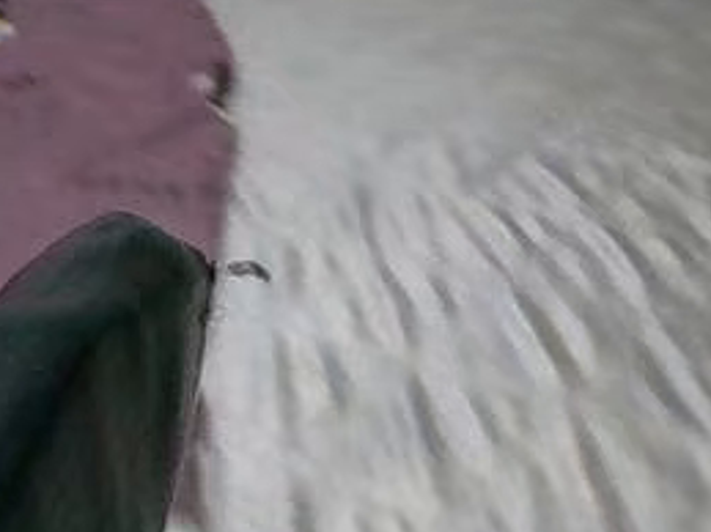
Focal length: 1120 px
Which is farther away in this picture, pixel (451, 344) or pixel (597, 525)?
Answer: Pixel (451, 344) is more distant.
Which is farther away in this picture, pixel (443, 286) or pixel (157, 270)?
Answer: Pixel (443, 286) is more distant.
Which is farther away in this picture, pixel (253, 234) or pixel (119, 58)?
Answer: Pixel (119, 58) is more distant.
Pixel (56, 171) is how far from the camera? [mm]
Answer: Estimated at 841 millimeters.
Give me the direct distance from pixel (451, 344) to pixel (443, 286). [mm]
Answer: The distance is about 63 millimeters.
